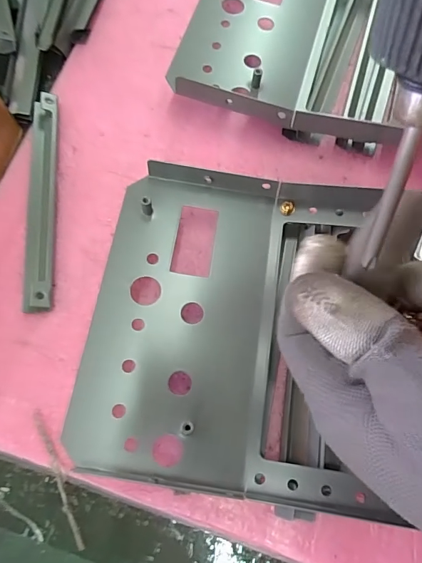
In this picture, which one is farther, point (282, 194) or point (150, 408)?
point (282, 194)

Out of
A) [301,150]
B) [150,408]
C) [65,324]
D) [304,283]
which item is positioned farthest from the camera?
[301,150]

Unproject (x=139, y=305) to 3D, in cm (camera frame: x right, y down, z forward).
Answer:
(-3.5, 1.2, 20.5)

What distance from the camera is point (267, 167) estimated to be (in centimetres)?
25.5

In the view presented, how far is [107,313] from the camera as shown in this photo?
20.2 cm

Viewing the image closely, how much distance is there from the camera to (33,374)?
0.215 meters

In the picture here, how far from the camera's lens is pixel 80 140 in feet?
0.883

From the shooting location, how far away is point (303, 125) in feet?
0.790

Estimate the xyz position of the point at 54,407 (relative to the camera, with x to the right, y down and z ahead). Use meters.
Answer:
(-0.079, 0.063, 0.209)

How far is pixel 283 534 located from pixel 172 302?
11.6 centimetres

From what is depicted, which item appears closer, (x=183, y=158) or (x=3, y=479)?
(x=3, y=479)

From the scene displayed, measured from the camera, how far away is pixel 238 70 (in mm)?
260

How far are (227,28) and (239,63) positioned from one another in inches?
1.17

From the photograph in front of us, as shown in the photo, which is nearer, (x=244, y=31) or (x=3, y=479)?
(x=3, y=479)

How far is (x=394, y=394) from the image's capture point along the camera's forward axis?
0.397 ft

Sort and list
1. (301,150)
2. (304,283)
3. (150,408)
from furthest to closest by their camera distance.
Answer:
(301,150) > (150,408) > (304,283)

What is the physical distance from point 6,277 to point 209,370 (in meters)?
0.131

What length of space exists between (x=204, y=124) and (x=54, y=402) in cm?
18.8

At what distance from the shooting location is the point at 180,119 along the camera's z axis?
0.272 meters

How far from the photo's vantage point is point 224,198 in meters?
0.231

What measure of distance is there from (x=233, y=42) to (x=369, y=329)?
222 mm

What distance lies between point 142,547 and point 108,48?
31.2 centimetres

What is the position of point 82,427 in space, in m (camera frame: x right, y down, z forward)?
(-0.057, 0.064, 0.183)
